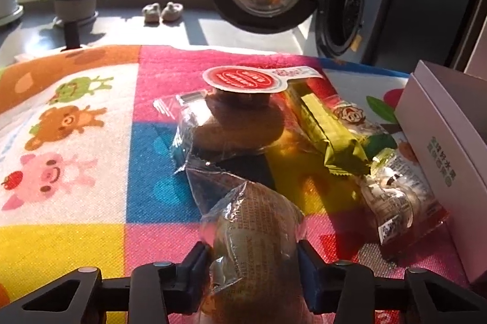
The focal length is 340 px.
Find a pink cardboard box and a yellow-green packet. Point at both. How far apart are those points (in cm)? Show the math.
Pink cardboard box: at (460, 123), depth: about 22.1 cm
Yellow-green packet: at (341, 150), depth: about 21.3 cm
Difference across the image: about 10.2 cm
Depth difference = 22.1 - 21.3 = 0.8 cm
Straight-line distance = sqrt(difference across the image^2 + depth difference^2) = sqrt(10.2^2 + 0.8^2) = 10.2 cm
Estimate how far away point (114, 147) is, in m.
0.232
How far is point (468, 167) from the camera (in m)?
0.207
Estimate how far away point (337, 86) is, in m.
0.347
